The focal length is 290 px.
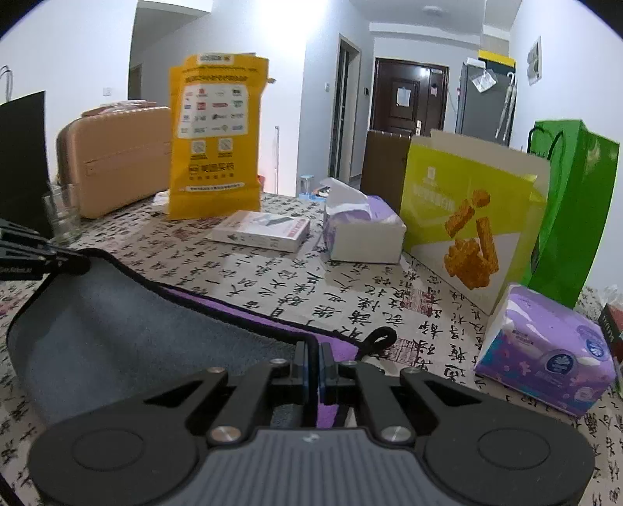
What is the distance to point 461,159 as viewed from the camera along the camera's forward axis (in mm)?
300

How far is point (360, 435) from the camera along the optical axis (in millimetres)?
55

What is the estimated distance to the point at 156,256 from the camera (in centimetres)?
38.2

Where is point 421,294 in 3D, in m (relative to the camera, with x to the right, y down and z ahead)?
(0.134, 0.018, 0.341)

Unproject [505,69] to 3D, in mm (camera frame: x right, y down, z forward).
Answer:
(1885, -2067, 1777)

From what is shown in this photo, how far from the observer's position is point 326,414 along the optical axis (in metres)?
0.163

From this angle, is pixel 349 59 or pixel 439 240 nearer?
pixel 439 240

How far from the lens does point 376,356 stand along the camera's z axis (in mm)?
250

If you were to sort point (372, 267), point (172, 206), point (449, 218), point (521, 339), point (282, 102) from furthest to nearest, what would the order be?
point (282, 102) → point (172, 206) → point (372, 267) → point (449, 218) → point (521, 339)

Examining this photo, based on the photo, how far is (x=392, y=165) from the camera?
3.368 feet

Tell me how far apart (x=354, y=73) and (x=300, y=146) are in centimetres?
184.7

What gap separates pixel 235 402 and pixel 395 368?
198 millimetres

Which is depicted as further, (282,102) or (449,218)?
(282,102)

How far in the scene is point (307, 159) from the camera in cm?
291.0

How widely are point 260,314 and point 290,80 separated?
281.6 cm

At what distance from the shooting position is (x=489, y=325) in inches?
10.60

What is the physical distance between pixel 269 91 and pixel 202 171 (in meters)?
2.624

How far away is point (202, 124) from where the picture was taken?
1.314ft

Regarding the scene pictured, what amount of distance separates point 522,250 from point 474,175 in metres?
0.104

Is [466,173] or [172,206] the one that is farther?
[172,206]

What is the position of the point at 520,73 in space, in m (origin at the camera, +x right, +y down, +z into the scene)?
(1.868, -1.863, 1.586)

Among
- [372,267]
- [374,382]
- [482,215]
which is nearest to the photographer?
[374,382]

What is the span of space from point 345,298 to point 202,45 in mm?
3727
